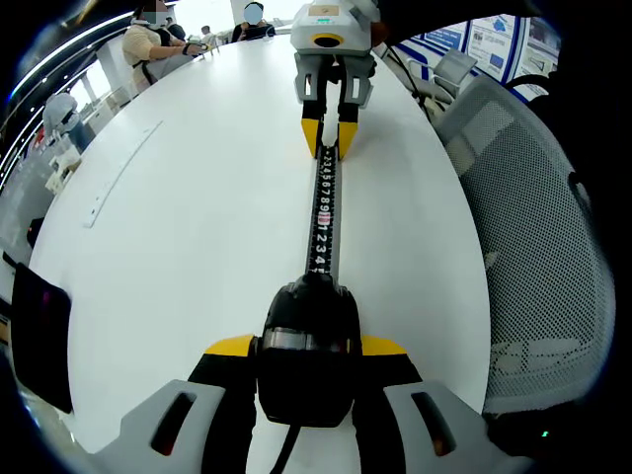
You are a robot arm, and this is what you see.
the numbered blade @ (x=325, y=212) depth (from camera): 0.206 metres.
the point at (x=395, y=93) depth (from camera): 0.351 metres.
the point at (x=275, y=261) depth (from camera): 0.193 metres.
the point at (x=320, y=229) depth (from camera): 0.199 metres.
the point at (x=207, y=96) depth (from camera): 0.380 metres.
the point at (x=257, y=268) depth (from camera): 0.191 metres.
